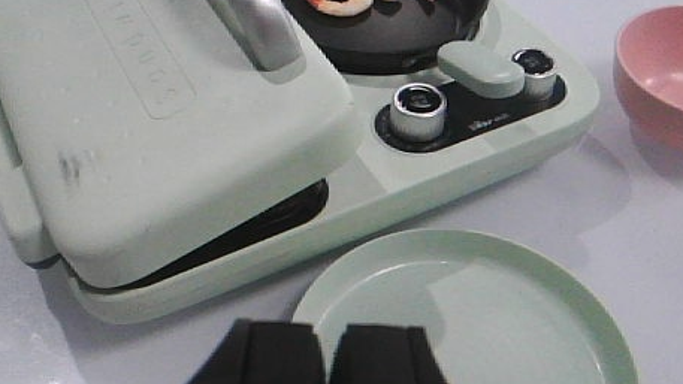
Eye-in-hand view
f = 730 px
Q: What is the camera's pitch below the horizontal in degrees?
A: 47 degrees
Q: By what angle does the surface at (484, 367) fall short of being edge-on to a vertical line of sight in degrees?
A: 89 degrees
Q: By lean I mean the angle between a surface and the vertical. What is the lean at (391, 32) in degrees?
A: 87 degrees
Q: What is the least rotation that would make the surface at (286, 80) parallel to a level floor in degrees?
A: 15 degrees
